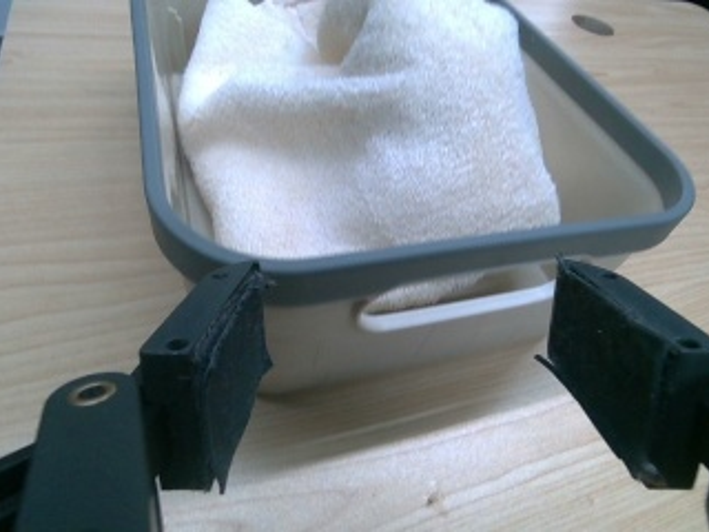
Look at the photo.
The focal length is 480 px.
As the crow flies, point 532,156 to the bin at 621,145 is 6.1 centimeters.
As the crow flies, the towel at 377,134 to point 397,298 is 6.0 centimeters.
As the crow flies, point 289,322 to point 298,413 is 6.2 centimeters.
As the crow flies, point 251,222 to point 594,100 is 16.4 centimeters.
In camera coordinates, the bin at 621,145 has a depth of 20.6 centimeters.
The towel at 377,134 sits 17.4 centimeters from the camera.
